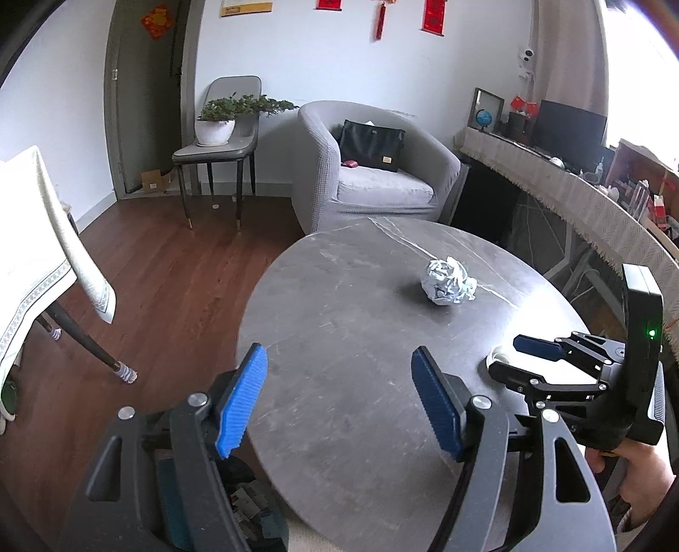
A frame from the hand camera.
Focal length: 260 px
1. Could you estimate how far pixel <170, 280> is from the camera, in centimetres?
Somewhere near 95.3 centimetres.
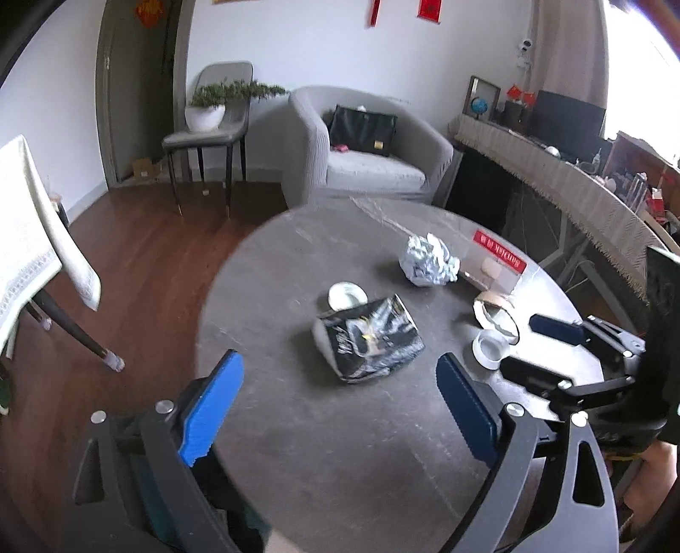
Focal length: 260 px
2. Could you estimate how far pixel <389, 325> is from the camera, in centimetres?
Somewhere near 19.3 centimetres.
